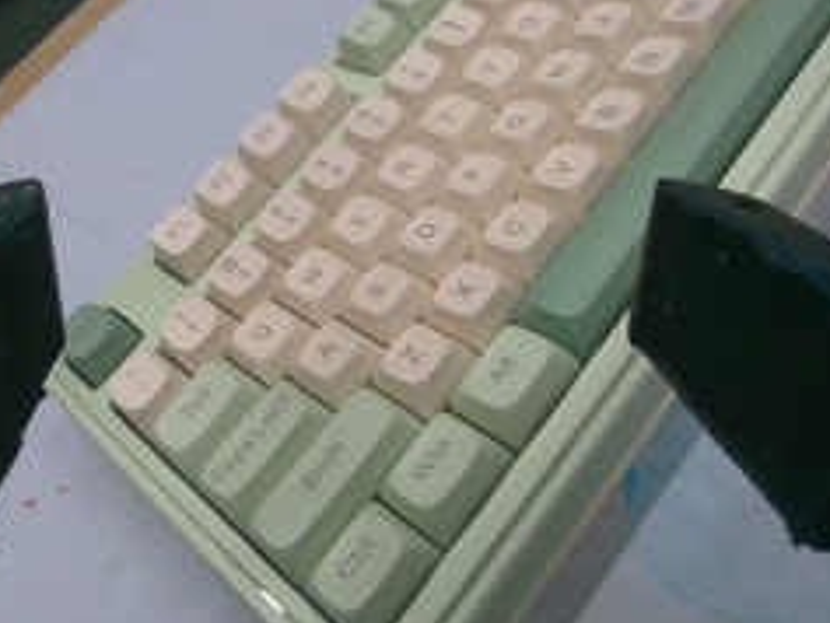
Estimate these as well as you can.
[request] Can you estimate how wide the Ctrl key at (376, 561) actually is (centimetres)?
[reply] 1.7 cm
